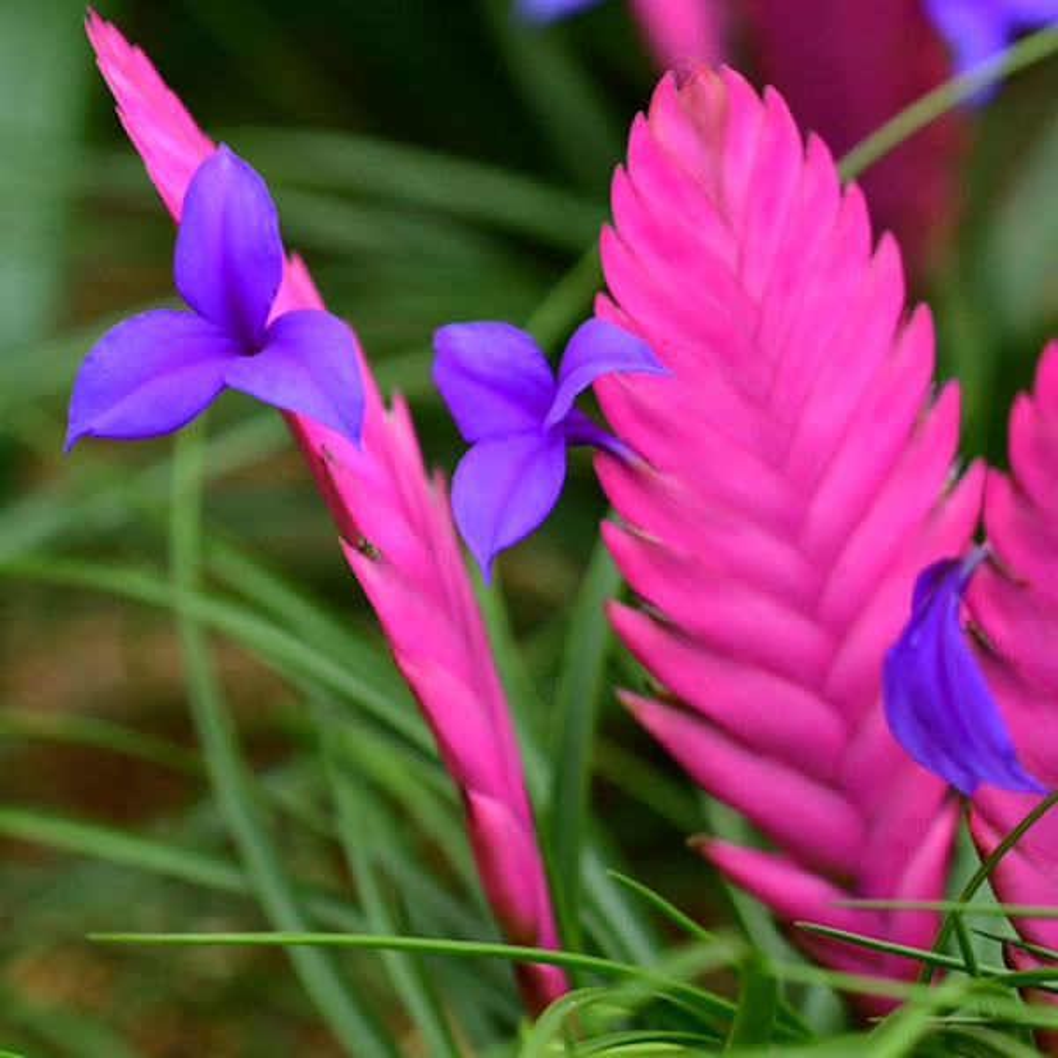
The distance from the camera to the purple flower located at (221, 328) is 34.4 centimeters.
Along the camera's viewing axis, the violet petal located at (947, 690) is 33.1 centimeters out.
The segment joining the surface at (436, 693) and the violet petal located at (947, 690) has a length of 8.1 centimeters.
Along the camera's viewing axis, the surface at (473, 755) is 37.2 centimeters out.
